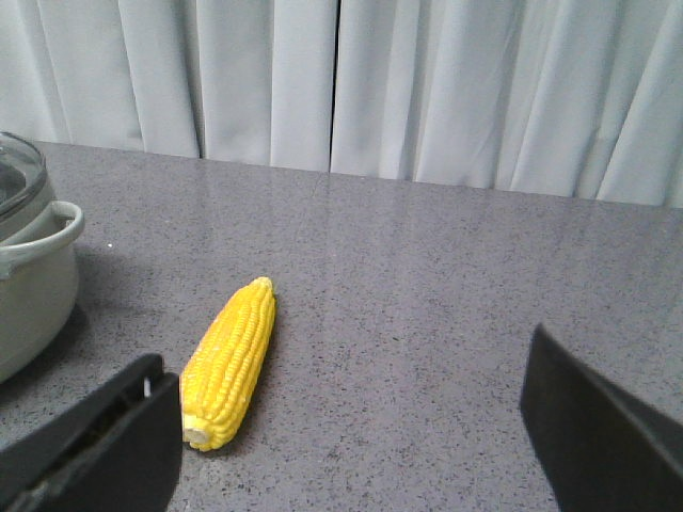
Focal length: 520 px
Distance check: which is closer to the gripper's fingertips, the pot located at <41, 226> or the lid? pot
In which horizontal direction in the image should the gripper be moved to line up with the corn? left
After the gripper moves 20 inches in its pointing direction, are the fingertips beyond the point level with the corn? yes
